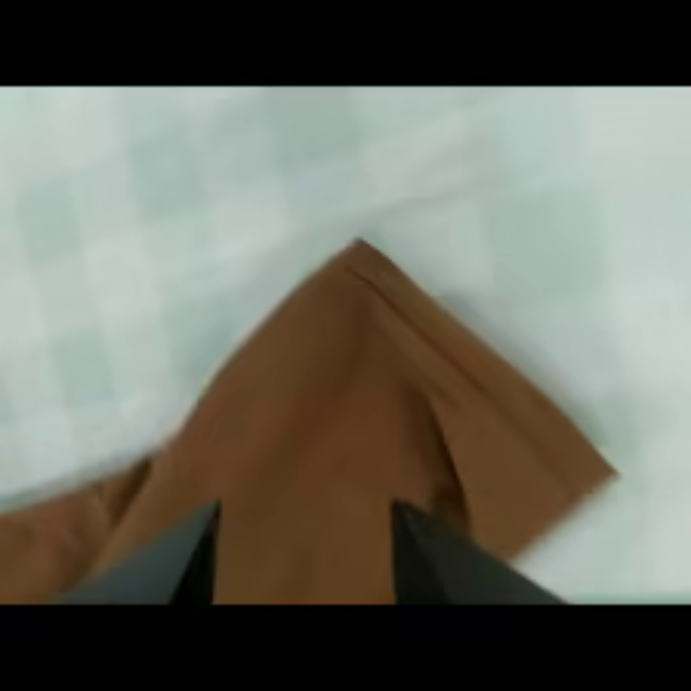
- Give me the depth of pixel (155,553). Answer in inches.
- about 6.1 in
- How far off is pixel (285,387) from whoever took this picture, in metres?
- about 0.305 m
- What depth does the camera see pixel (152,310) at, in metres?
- about 0.343 m
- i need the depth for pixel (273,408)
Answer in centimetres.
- about 30.9 cm
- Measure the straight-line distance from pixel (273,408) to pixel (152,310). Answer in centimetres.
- about 8.3 cm
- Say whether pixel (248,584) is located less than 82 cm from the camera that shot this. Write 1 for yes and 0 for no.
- 1
